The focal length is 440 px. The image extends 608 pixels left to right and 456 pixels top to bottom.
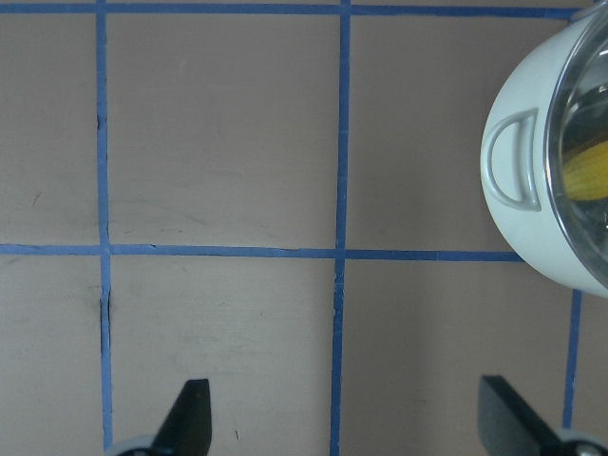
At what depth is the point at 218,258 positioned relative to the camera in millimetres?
441

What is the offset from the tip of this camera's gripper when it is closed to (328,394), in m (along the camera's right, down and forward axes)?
(0.009, 0.114, 0.291)

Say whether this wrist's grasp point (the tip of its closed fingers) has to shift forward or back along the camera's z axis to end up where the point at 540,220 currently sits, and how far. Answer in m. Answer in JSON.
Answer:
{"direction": "forward", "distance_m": 0.158}

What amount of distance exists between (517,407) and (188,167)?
1.227 ft

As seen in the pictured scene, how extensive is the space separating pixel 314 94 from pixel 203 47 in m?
0.116

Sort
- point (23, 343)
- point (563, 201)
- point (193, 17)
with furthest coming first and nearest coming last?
point (23, 343), point (193, 17), point (563, 201)

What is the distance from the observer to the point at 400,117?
42.7 cm

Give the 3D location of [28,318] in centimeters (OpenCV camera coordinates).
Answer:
(-28.6, 9.4, 44.9)

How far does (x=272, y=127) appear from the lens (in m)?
0.429

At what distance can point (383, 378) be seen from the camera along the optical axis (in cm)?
44.9

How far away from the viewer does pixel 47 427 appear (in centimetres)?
45.9

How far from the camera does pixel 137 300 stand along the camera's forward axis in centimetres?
44.6

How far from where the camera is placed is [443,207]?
43.4 centimetres

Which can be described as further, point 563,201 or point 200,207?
point 200,207

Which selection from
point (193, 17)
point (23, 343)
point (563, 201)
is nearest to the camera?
point (563, 201)

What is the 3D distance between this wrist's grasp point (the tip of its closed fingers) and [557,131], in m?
0.242

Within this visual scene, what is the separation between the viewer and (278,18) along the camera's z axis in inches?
16.56

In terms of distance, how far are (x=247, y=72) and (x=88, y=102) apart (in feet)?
0.520

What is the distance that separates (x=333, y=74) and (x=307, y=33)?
4.6 cm

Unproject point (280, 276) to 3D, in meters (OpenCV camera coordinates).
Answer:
(-0.028, 0.050, 0.442)

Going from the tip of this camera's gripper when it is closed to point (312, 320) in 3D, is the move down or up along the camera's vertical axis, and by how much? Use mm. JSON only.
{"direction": "down", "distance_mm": 36}

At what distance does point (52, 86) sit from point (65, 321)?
0.771 feet

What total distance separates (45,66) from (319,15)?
0.892 ft

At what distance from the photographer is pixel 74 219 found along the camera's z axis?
1.442 ft

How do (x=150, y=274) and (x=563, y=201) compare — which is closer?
(x=563, y=201)

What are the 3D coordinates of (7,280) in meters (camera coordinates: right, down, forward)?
(-0.306, 0.054, 0.445)

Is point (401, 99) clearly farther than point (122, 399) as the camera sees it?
No
